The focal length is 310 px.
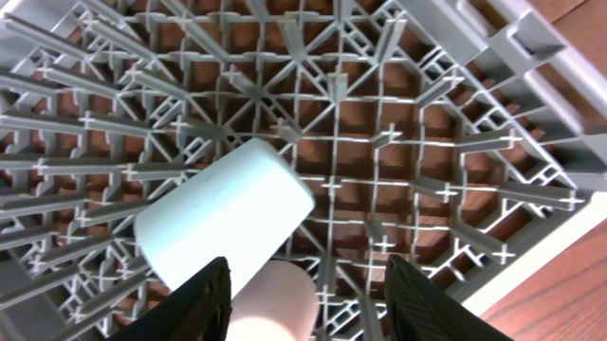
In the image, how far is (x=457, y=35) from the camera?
0.242m

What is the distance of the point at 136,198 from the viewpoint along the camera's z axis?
32.8cm

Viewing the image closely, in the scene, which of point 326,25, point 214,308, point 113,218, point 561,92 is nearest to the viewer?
point 214,308

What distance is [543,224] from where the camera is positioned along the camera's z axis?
0.864 feet

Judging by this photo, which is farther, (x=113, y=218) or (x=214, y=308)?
(x=113, y=218)

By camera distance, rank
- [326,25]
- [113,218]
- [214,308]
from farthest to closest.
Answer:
[326,25] → [113,218] → [214,308]

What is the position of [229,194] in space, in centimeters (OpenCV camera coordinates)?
(-3.9, 1.4, 16.8)

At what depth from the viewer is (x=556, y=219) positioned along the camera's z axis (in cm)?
25.7

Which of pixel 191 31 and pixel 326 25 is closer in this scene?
pixel 191 31

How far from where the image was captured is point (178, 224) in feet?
0.546

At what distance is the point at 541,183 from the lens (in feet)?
0.870

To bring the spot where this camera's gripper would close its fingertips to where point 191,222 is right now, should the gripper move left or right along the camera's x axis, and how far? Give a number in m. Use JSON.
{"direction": "left", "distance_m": 0.059}

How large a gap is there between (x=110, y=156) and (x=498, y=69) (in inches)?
14.92

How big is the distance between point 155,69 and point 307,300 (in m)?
0.263

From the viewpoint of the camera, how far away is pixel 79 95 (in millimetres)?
313

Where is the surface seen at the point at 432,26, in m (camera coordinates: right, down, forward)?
(0.112, -0.121, 0.259)

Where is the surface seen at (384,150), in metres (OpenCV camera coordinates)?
(0.080, -0.018, 0.294)

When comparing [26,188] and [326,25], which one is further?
[26,188]

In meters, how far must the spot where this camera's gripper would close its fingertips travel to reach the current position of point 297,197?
0.082

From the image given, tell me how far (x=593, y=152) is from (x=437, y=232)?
13.0 cm

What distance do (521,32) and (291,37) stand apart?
15.6 cm

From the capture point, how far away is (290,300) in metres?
0.225

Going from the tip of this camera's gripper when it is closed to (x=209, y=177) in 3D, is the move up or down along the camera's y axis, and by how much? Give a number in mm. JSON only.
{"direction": "up", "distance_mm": 30}

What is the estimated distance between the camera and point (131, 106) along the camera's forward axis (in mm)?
314

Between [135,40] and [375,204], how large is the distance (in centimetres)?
26.3

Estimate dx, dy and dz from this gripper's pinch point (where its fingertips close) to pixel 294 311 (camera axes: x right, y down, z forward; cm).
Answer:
(-0.4, 6.6, 12.3)

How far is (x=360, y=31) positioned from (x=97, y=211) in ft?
0.899
